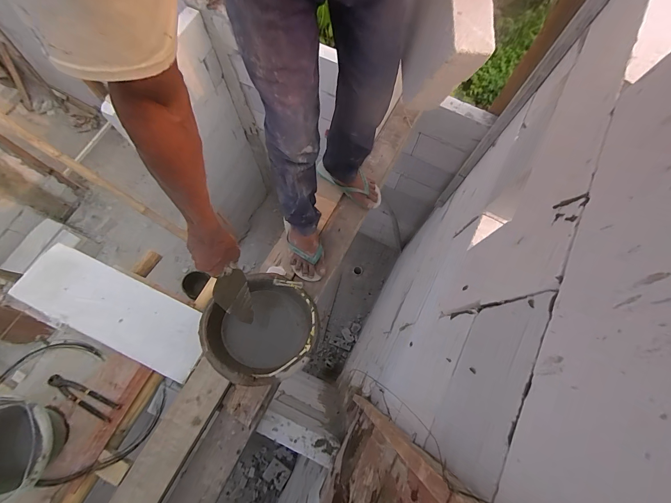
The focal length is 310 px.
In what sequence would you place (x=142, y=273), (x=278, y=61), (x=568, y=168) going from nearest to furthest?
(x=568, y=168) → (x=278, y=61) → (x=142, y=273)

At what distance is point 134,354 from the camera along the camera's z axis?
3.018ft

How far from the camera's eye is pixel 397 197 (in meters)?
2.179

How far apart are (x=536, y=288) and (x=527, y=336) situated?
70mm

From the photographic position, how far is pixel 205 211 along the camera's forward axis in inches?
18.46

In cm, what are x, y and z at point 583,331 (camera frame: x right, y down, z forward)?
(22.8, 7.3, 28.8)

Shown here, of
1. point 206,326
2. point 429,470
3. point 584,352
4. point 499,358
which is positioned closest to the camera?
point 584,352

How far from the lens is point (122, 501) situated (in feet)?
2.565

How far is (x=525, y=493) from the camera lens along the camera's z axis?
0.262 metres

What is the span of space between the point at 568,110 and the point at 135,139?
28.72 inches

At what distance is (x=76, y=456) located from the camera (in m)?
0.867

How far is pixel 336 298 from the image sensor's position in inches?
114.00

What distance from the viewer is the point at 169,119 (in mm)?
363

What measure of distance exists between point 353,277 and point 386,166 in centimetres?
184.6

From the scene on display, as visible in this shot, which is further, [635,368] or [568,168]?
[568,168]

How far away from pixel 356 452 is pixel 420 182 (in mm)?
1550

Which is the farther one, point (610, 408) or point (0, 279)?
point (0, 279)

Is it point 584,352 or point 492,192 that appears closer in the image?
point 584,352

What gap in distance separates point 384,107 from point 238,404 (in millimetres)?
899

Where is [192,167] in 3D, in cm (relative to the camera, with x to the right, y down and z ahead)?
(-19.2, -11.3, 42.3)

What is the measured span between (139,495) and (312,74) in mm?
1067

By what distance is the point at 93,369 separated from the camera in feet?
3.224

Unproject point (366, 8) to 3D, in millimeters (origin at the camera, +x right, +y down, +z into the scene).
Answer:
(51, -403, 520)
